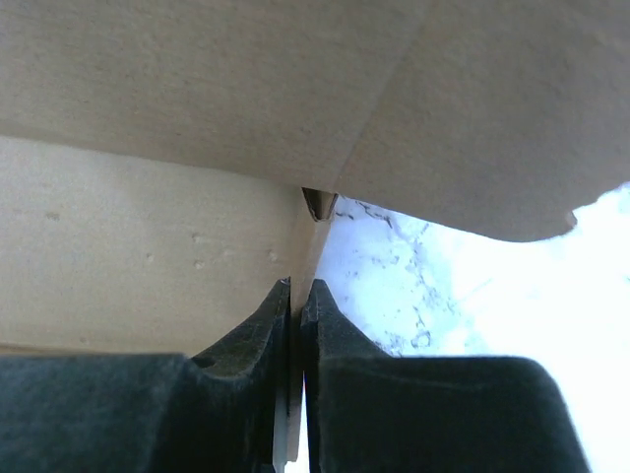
> Let me check the distance from pixel (157, 236) to pixel (43, 38).
(A) 5.3 cm
(B) 13.2 cm
(C) 8.4 cm
(D) 20.7 cm
(C)
> Work out how far pixel (491, 288) is from the camera's viewpoint.
(A) 81.8 cm
(B) 17.6 cm
(C) 29.4 cm
(D) 49.0 cm
(B)
> Can you tell me whether pixel (43, 38) or pixel (3, 306) is closer to the camera?
(A) pixel (43, 38)
(B) pixel (3, 306)
(A)
> Camera-to-pixel (610, 288) range?
(A) 17.5 cm
(B) 10.2 cm
(A)
> I wonder if pixel (132, 417) is further away from the camera than pixel (22, 53).
(A) No
(B) Yes
(A)
> How far into the scene is pixel (157, 236), counting from the camera?
(A) 15.8 cm
(B) 54.7 cm
(C) 23.9 cm
(D) 36.2 cm
(A)
